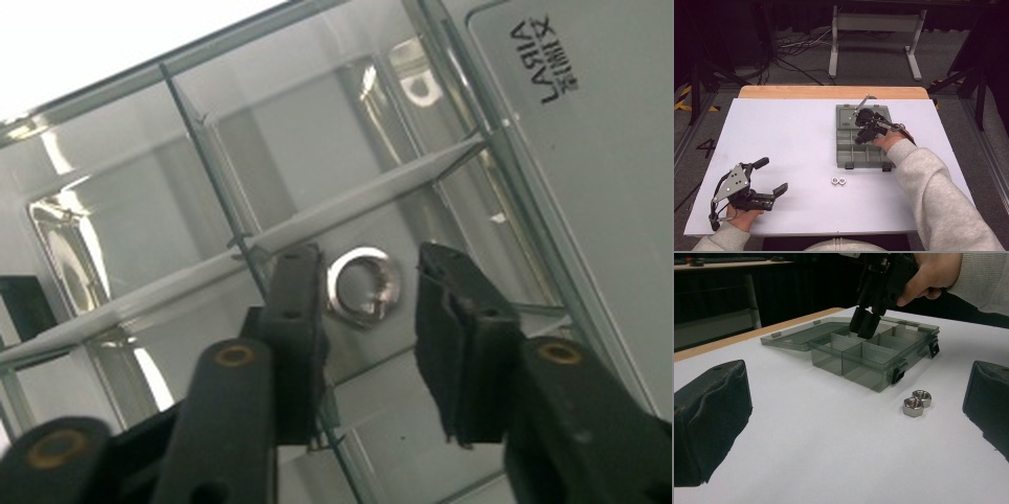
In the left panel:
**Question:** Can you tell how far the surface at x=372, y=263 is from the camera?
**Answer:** I'd say 5.7 inches.

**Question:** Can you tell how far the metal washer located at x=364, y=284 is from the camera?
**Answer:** I'd say 5.8 inches.

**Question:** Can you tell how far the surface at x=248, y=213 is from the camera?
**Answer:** I'd say 5.7 inches.

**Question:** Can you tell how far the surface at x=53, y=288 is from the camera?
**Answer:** I'd say 5.5 inches.

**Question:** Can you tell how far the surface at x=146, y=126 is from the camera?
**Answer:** I'd say 5.6 inches.

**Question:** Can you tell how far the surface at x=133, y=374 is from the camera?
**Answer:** I'd say 5.5 inches.

